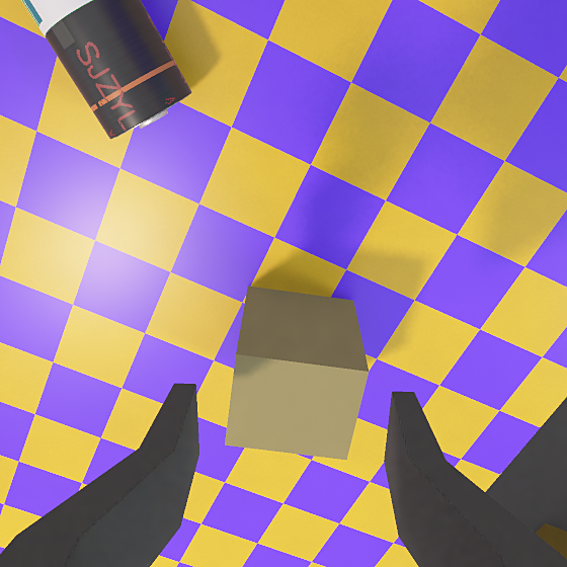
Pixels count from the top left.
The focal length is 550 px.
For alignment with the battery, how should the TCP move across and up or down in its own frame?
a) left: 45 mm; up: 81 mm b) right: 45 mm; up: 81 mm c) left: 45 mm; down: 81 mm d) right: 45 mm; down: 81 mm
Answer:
a) left: 45 mm; up: 81 mm
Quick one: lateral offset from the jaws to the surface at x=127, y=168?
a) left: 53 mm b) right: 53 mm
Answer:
a) left: 53 mm
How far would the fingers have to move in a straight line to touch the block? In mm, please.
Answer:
22 mm.
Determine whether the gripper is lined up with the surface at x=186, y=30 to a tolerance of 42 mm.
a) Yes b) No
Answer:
b) No
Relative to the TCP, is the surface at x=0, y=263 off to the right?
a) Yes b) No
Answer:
b) No
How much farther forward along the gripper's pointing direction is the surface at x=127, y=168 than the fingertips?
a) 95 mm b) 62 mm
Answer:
b) 62 mm
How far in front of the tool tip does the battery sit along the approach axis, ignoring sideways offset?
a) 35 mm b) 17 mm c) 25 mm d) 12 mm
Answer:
a) 35 mm
